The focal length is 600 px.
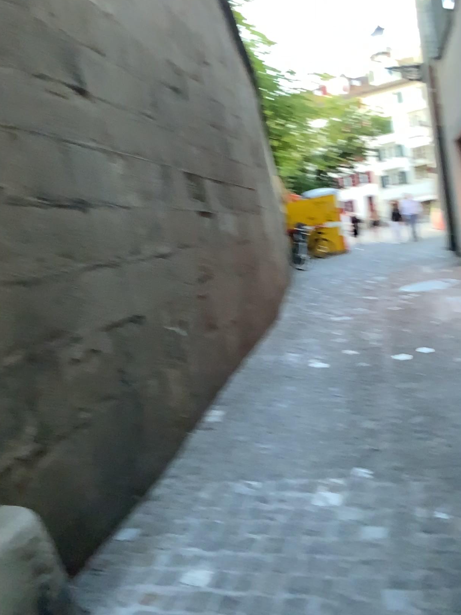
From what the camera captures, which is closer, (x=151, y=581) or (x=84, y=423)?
(x=151, y=581)

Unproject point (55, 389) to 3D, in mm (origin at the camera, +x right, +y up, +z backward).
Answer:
(-707, -331, -2435)

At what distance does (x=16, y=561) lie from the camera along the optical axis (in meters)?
1.82

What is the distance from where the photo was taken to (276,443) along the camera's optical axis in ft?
10.8

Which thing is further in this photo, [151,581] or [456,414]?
[456,414]

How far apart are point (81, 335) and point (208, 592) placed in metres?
1.14

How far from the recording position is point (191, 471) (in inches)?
120

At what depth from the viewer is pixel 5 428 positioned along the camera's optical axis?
2.24 metres

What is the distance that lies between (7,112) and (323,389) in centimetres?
260

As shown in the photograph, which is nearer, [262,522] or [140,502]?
[262,522]

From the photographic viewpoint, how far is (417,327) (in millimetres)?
4937

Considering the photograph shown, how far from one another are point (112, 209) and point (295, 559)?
1753mm

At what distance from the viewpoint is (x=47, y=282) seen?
2.48m

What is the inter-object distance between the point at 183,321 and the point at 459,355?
79.1 inches

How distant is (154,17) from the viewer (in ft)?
13.4

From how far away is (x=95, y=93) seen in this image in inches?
116

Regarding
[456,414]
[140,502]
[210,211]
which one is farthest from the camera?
[210,211]

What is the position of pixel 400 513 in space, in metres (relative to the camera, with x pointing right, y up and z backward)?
(0.67, -0.82, -2.39)

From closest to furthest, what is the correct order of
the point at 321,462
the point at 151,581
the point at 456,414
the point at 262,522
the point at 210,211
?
the point at 151,581 < the point at 262,522 < the point at 321,462 < the point at 456,414 < the point at 210,211

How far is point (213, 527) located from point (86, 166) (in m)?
1.70

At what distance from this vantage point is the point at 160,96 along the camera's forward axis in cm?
372

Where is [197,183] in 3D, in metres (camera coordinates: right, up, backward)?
(-0.23, 0.85, -4.06)

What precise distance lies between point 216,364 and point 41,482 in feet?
6.12
